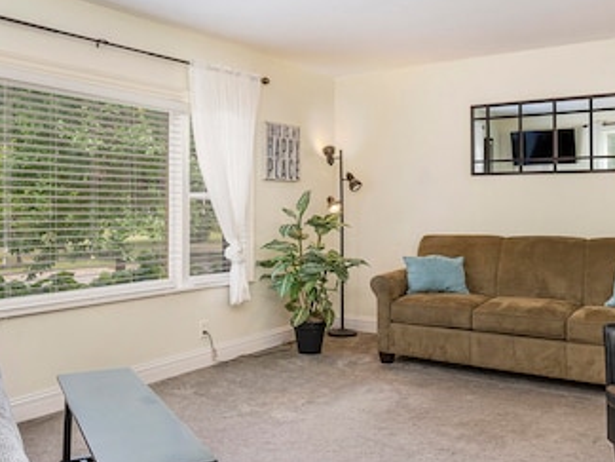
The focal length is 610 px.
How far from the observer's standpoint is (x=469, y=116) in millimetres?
5417

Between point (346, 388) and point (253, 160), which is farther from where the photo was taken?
point (253, 160)

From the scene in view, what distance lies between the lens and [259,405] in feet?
12.3

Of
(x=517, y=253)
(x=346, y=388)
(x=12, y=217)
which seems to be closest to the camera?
(x=12, y=217)

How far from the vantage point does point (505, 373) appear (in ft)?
15.2

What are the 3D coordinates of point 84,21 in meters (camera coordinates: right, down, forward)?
(-1.40, -1.31, 3.71)

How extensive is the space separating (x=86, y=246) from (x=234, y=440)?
1547 millimetres

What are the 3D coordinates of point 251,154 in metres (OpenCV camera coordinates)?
(-0.46, -0.61, 4.86)

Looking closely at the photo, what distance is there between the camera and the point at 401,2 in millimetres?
3834

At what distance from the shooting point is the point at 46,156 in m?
3.55

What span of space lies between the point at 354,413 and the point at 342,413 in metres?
0.07

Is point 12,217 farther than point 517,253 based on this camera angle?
No

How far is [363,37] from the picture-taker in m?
4.60

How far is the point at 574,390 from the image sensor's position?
4201 millimetres

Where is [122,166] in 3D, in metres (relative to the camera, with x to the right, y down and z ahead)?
(-1.25, -0.43, 4.02)

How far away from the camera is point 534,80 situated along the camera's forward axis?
5109mm

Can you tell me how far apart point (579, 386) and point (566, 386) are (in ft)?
0.29

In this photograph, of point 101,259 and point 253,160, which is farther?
point 253,160

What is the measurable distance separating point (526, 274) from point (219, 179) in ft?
8.14

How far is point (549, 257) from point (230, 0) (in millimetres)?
3033

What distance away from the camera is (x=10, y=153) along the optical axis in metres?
3.38

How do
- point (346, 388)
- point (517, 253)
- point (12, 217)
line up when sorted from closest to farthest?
point (12, 217)
point (346, 388)
point (517, 253)

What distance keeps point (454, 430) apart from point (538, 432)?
438mm
